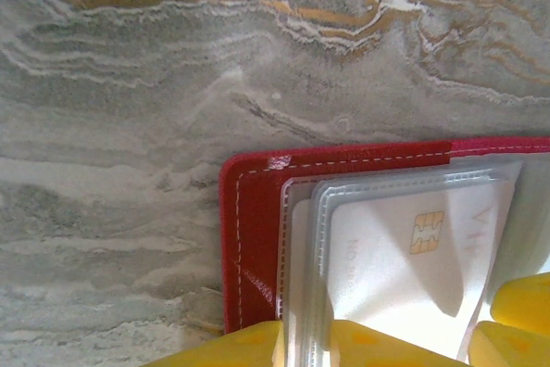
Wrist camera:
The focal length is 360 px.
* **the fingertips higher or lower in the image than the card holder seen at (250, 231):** lower
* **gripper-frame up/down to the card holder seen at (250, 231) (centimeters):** 3.2 up
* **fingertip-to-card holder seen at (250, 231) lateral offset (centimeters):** 1.2 to the left
